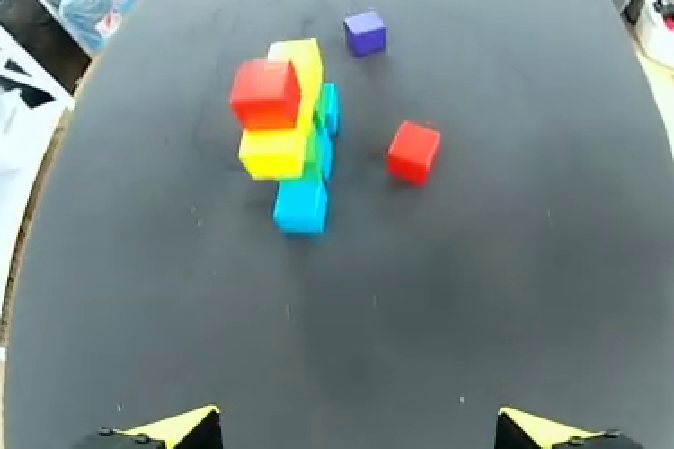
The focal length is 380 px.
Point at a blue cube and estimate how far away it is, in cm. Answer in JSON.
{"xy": [301, 200], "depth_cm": 25.2}
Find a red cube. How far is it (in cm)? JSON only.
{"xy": [414, 149], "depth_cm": 25.5}
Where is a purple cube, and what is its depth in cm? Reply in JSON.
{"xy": [365, 29], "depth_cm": 28.6}
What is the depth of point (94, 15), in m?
1.237
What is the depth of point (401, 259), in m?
0.269
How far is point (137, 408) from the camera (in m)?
0.259
